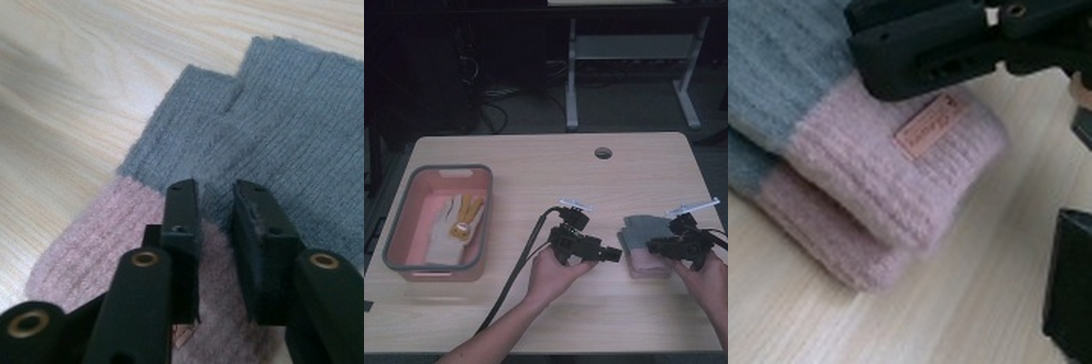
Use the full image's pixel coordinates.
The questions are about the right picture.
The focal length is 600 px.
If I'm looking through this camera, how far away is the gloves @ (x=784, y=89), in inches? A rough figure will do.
It's 7 inches away.
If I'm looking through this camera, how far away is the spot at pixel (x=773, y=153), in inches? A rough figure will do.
It's 7 inches away.
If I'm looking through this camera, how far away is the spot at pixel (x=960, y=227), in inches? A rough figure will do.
It's 10 inches away.
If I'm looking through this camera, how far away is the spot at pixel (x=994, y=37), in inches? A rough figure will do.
It's 7 inches away.
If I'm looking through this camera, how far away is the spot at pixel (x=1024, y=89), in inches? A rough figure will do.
It's 13 inches away.
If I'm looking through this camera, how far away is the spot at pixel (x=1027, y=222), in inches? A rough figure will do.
It's 11 inches away.
